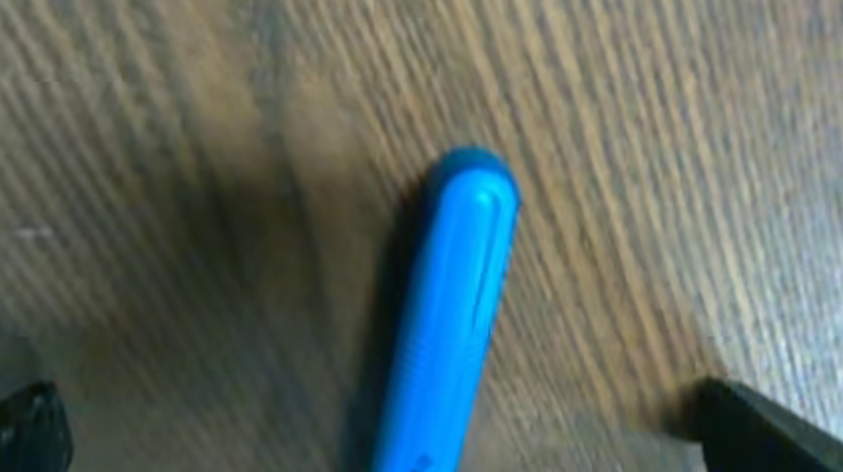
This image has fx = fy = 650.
Laterally, the blue handle lies away from the gripper tips by 0.9 cm right.
To be aimed dead at the blue handle, I should move in my camera view up.
